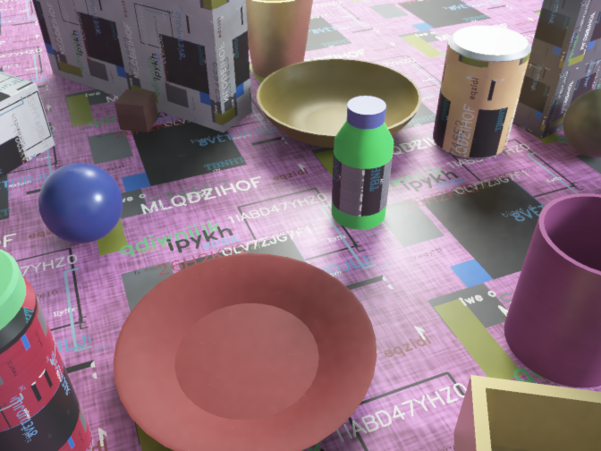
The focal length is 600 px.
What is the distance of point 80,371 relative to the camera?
1.333 ft

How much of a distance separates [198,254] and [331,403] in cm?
18.3

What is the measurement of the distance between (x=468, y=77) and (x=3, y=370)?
0.450 meters

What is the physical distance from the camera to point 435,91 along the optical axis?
0.716 meters

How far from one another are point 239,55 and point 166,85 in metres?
0.091

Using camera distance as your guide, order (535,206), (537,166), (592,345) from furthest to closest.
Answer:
(537,166)
(535,206)
(592,345)

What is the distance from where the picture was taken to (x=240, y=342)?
16.60 inches

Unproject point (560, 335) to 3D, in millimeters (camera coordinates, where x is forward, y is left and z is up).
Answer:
(378, -161, -68)

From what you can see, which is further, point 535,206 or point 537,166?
point 537,166

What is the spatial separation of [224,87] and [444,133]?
228 mm

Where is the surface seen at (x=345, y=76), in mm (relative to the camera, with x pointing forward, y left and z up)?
(697, -52, 172)

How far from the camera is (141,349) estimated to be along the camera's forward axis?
1.326ft

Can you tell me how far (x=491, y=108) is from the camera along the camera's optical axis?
1.850 feet

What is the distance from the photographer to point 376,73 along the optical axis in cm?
68.6

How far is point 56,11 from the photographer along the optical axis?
683 mm

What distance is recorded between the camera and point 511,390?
1.081ft

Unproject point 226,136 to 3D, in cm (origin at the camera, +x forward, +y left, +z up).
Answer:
(64.0, 7.9, 9.5)

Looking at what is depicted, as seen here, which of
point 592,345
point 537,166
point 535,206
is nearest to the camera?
point 592,345

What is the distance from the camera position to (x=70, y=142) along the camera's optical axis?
24.87 inches

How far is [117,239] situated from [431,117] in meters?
0.364

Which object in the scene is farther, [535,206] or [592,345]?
[535,206]

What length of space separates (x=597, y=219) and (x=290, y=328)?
220 mm
